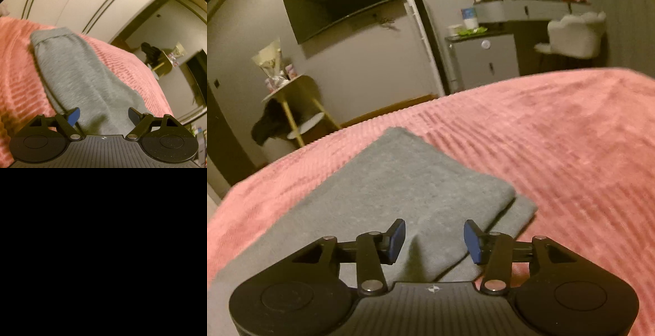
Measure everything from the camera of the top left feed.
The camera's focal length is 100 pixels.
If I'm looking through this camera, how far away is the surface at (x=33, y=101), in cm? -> 12.7 centimetres
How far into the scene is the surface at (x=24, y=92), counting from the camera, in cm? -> 12.2 centimetres
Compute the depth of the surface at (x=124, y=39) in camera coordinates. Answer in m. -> 2.422 metres
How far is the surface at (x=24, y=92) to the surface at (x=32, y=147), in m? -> 0.125 metres
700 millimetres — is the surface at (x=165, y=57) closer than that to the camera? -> no
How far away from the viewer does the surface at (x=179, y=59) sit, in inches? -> 57.2 inches
